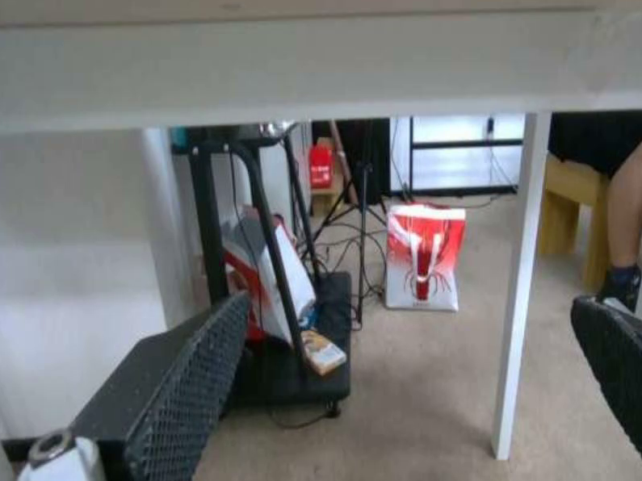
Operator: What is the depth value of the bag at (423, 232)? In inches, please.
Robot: Depth: 60.7 in.
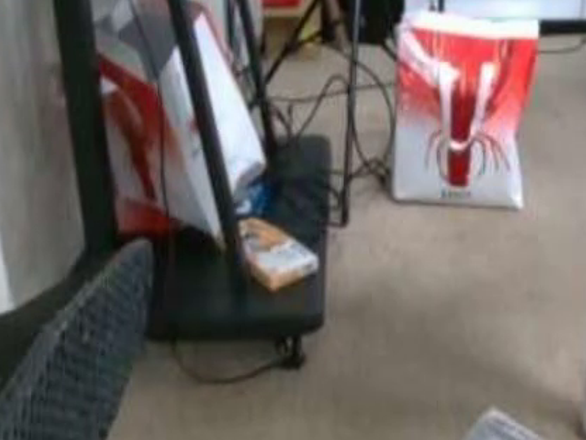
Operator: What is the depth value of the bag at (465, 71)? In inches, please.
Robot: Depth: 58.4 in.
